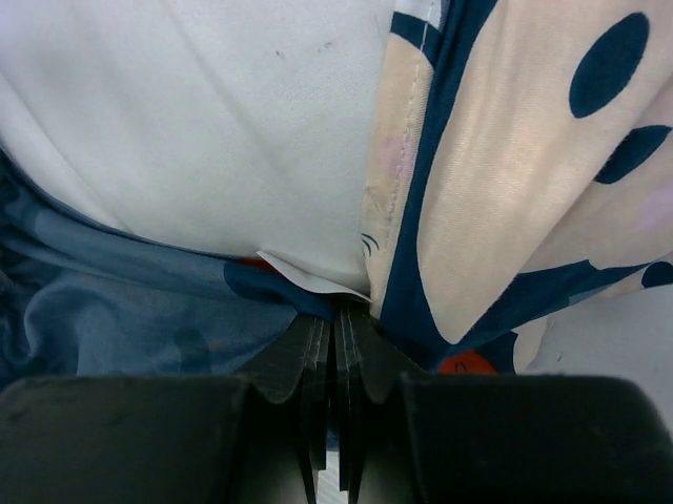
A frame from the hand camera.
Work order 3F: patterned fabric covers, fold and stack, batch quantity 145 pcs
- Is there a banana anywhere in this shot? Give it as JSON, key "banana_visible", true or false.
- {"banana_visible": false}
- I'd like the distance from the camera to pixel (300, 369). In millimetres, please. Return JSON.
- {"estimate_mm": 81}
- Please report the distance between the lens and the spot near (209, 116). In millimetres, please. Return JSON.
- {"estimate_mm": 116}
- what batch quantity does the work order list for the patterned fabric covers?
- 145 pcs
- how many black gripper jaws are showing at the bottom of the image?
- There are two black gripper jaws.
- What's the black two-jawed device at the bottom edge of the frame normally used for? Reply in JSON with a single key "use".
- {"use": "gripping and holding objects"}
